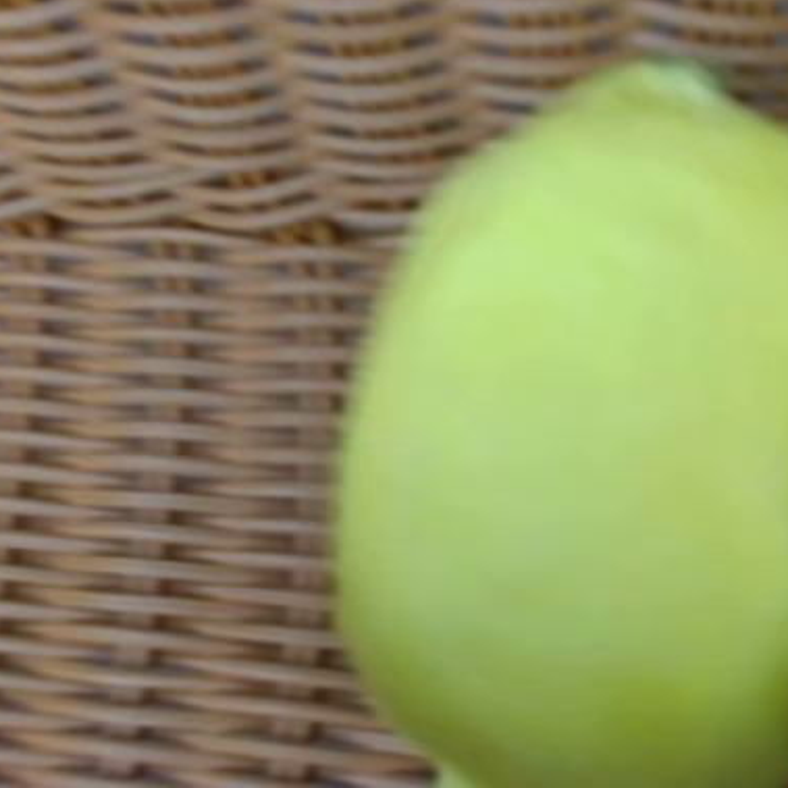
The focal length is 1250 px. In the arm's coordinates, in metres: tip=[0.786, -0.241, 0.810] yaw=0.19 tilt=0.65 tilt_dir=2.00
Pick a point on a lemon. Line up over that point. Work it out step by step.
Lemon: pixel (626, 437)
Going straight down, the gripper lands at: (423, 621)
Offset right in the image ≈ 0.019 m
Offset up in the image ≈ 0.017 m
Image right, in the arm's axes = (cos(yaw), sin(yaw)) = (cos(0.19), sin(0.19)) = (0.982, 0.189)
Image up, in the arm's axes = (-sin(yaw), cos(yaw)) = (-0.189, 0.982)
Move = offset right · image right + offset up · image up = 0.019 · (0.982, 0.189) + 0.017 · (-0.189, 0.982) = (0.015, 0.020) m
Target = tip + move = (0.786, -0.241) + (0.015, 0.020) = (0.801, -0.221) m
Distance to move = √(0.015² + 0.020²) = 0.025 m
Lined up before the move (within 0.02 m)? 0.025 ≥ 0.02, so no
